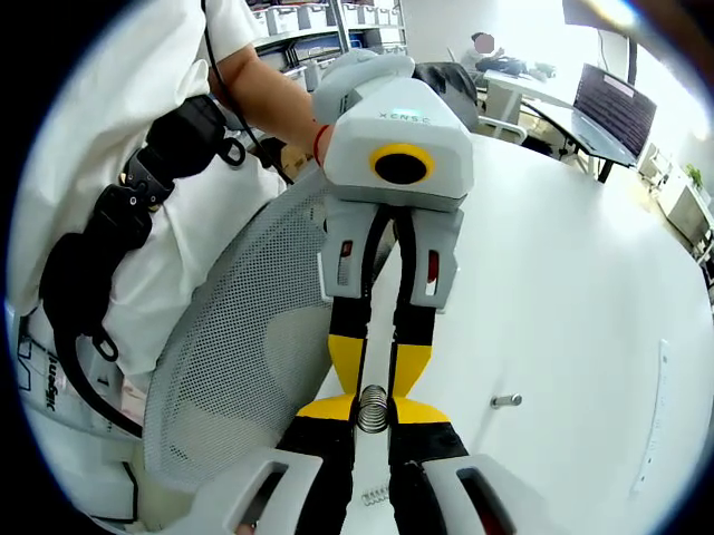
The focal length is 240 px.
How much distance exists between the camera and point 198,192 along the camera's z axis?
147mm

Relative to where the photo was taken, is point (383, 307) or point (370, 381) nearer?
point (370, 381)

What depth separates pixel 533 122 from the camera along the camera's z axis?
1892 mm

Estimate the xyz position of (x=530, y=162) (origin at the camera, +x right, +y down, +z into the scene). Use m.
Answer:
(0.393, -0.297, 0.418)

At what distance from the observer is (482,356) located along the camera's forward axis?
0.813ft

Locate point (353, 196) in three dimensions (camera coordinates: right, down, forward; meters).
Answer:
(-0.009, -0.050, 0.129)

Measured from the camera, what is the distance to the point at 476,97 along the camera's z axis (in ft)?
2.697

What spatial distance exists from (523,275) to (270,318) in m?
0.340

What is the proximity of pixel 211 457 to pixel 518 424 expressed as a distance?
1.169 ft

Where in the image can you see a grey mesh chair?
[240,368]

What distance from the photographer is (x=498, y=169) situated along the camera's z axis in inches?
16.13

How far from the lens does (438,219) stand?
132 millimetres

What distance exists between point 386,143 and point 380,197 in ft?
0.159

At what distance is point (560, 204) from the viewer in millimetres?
342

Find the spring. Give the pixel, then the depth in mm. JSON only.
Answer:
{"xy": [372, 408], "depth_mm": 106}

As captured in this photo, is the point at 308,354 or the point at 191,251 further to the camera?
the point at 308,354

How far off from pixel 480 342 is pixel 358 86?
0.276 m

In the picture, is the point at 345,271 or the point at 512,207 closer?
the point at 345,271

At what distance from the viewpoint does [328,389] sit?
257 mm
